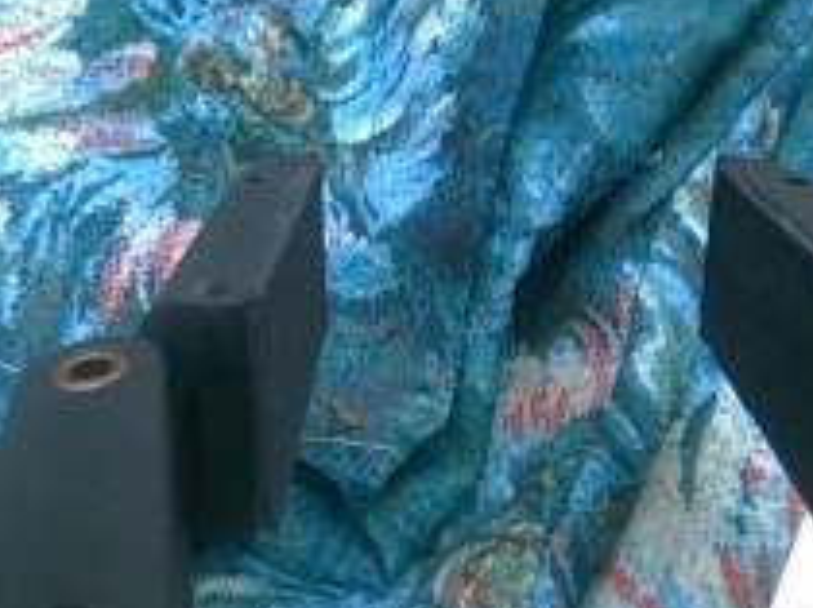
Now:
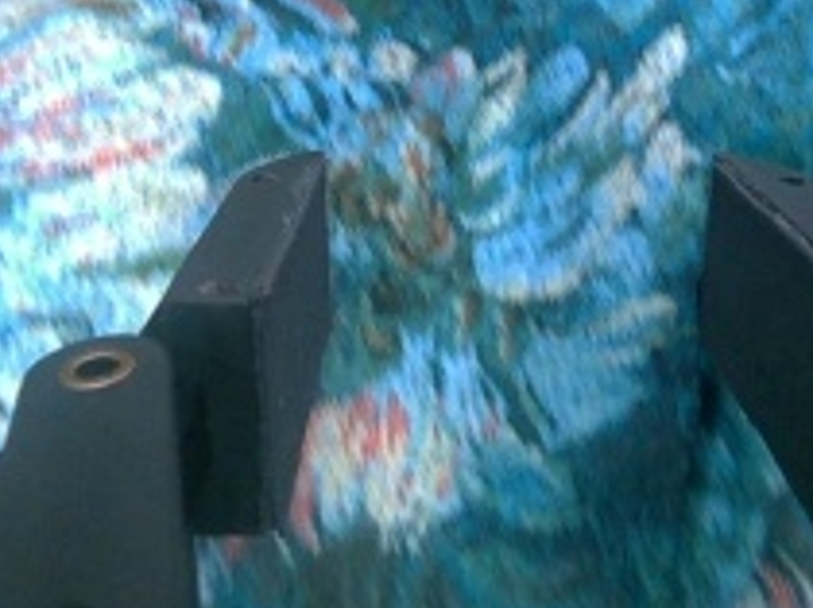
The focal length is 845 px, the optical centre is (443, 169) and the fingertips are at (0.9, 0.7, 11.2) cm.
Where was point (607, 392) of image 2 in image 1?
[416, 181]
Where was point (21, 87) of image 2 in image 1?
out of view
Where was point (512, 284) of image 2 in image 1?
[360, 131]
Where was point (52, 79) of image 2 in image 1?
out of view
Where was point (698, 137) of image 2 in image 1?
out of view
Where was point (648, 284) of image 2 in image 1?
[439, 89]
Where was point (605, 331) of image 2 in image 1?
[416, 137]
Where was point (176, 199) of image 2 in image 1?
[55, 72]
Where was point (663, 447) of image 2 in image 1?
[463, 218]
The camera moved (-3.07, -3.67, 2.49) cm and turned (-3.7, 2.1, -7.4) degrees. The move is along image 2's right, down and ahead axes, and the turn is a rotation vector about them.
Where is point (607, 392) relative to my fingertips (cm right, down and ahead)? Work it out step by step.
In image 1: (416, 181)
Lens distortion: small
With the camera's turn undone = (416, 181) rotated by (3.7, -2.1, 7.4) degrees = (387, 121)
Parallax in y = 121 - 392 = -271 px
Pixels from centre = 121 - 169 = -48 px
Depth = (focal length * move down - pixels from centre * move ahead) / parallax = (845 * (-3.67) - (-48) * 2.49) / (-271) = (-3101.15 - (-119.52)) / (-271) = -2981.63 / (-271) = 11.0 cm
Right of the camera = (x - centre x) * depth / focal length = (607 - 443) * 11.0 / 845 = 2.1 cm
Down from the camera = (y - centre y) * depth / focal length = (392 - 169) * 11.0 / 845 = 2.9 cm
Offset = (right, down, depth) - fingertips = (2.1, 2.9, 11.0) - (0.9, 0.7, 11.2) = (1.2, 2.2, -0.2) cm
Between the fingers? no
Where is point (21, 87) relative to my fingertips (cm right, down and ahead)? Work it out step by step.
In image 1: out of view, so can't triangulate
Depth ~ 11.0 cm
Right of the camera = (x - centre x) * depth / focal length = (21 - 443) * 11.0 / 845 = -5.5 cm
Down from the camera = (y - centre y) * depth / focal length = (87 - 169) * 11.0 / 845 = -1.1 cm
Offset = (right, down, depth) - fingertips = (-5.5, -1.1, 11.0) - (0.9, 0.7, 11.2) = (-6.4, -1.8, -0.2) cm
Between the fingers? no
